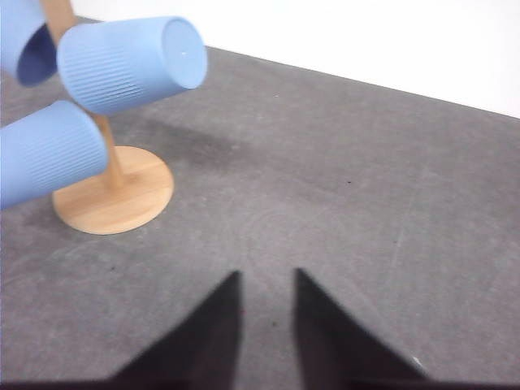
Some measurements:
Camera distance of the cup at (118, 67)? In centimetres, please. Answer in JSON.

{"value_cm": 29.6}

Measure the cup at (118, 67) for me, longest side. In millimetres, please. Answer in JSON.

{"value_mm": 122}

